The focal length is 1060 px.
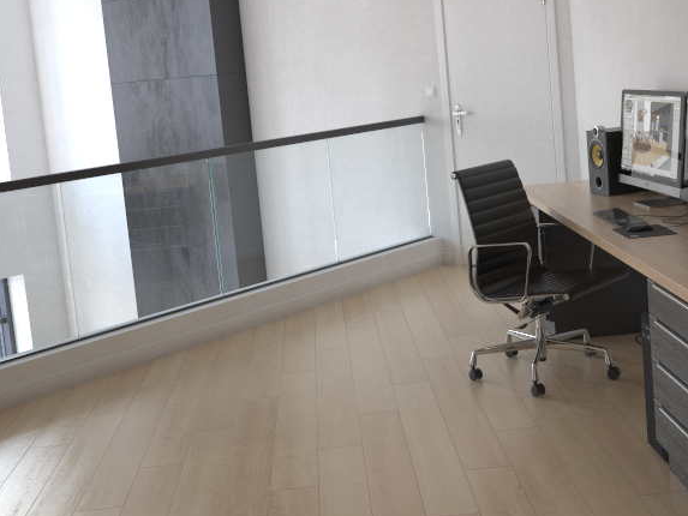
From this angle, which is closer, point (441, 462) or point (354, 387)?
point (441, 462)

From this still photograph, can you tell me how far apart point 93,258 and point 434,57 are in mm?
3017

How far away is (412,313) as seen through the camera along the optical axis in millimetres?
6447

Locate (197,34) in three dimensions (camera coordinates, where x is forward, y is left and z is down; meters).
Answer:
(8.72, 1.21, -1.85)

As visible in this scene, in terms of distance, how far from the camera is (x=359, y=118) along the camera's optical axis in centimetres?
812

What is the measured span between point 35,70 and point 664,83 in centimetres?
774

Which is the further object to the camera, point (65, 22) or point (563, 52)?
point (65, 22)

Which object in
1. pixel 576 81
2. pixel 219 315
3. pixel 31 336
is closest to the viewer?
pixel 31 336

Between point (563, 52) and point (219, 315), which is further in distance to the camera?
point (563, 52)

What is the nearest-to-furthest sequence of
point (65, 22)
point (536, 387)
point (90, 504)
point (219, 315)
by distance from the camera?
point (90, 504)
point (536, 387)
point (219, 315)
point (65, 22)

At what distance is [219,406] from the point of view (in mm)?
5049

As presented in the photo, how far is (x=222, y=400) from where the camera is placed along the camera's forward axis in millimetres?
5131

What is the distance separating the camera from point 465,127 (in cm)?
745

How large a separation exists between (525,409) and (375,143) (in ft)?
10.3

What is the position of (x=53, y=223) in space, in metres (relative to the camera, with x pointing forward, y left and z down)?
(5.56, 1.51, -0.18)

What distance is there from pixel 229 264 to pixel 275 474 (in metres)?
2.47

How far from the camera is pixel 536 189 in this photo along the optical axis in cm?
587

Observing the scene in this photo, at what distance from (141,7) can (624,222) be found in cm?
588

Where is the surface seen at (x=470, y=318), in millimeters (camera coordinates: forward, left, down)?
(6205, -732, 350)

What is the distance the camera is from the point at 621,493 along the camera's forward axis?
368 cm

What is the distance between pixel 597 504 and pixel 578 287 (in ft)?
4.15

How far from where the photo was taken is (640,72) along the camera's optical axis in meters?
5.41

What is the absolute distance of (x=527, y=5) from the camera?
22.6 ft
